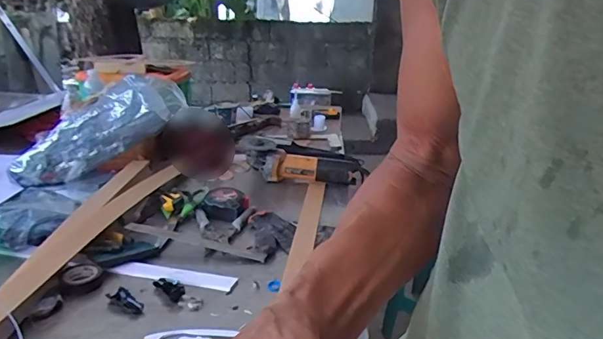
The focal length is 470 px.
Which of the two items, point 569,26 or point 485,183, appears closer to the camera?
point 569,26

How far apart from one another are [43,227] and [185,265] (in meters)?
0.263

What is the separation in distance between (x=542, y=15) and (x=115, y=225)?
0.765 m

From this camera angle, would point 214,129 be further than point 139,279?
Yes

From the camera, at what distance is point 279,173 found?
1.126 meters

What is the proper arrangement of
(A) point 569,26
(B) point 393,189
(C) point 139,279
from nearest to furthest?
(A) point 569,26
(B) point 393,189
(C) point 139,279

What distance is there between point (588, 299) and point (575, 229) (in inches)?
1.13

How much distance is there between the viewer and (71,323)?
0.634 metres

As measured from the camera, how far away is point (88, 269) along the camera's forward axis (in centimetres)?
72.6

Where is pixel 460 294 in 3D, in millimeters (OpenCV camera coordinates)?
(96, 76, 278)

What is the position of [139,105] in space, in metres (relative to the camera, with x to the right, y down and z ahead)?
(-0.358, -0.141, 1.051)

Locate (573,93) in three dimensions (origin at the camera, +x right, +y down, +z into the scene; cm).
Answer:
(10.9, -3.1, 18.3)

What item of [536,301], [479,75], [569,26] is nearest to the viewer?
[569,26]

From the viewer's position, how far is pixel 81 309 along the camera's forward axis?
0.657 meters

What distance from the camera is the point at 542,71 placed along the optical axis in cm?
19.5

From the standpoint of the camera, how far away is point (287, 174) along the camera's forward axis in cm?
112.9

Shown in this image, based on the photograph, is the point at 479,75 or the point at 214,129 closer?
the point at 479,75

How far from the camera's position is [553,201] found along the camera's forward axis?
19.3 cm

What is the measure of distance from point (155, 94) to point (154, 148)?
0.504ft

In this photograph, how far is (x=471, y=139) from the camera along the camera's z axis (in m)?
0.254

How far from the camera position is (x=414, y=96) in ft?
1.146

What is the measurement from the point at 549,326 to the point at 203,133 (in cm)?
126.2

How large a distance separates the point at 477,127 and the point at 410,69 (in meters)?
0.111
